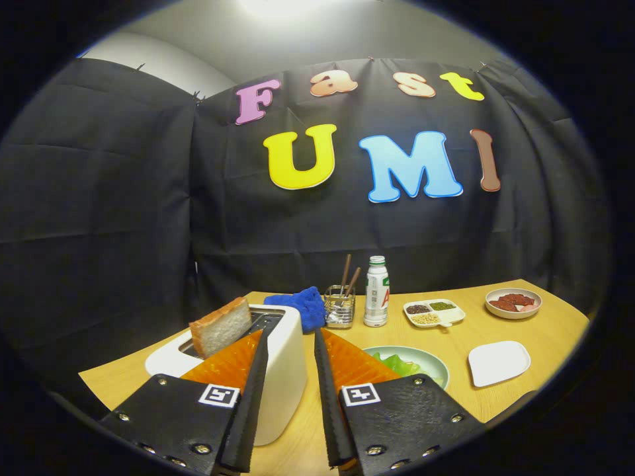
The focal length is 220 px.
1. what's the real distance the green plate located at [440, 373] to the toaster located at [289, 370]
~0.253 m.
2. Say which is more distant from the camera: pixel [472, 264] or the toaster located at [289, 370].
Pixel [472, 264].
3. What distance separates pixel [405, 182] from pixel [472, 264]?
~0.442 m.
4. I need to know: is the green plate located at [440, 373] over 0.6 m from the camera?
Nope.
